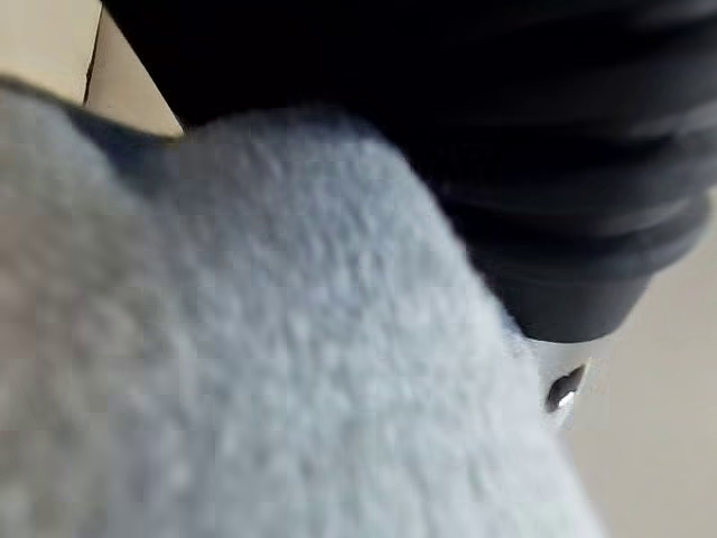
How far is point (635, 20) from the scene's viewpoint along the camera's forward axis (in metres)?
0.039

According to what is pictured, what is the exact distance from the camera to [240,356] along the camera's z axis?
65 mm

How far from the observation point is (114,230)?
0.222 ft

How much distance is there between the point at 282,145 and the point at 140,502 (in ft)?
0.207

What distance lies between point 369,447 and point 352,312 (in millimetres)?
26

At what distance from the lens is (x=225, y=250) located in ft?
0.253

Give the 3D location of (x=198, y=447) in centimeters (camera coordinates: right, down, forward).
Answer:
(-2.7, 2.7, 5.5)

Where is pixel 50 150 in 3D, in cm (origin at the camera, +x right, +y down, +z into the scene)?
(-3.9, -1.6, 4.2)

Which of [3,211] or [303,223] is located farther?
[303,223]

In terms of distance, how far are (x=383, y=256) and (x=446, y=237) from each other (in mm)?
14

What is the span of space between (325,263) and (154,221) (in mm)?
37

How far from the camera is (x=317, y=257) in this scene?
0.069 metres

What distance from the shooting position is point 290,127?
0.236ft

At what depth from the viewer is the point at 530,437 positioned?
0.062m

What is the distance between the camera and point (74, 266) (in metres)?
0.064

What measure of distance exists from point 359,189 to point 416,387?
0.039 metres

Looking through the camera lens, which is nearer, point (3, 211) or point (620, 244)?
point (3, 211)

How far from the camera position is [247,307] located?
7.0 centimetres

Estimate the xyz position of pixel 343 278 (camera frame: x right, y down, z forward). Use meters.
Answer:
(-0.005, 0.000, 0.072)

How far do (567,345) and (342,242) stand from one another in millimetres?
71
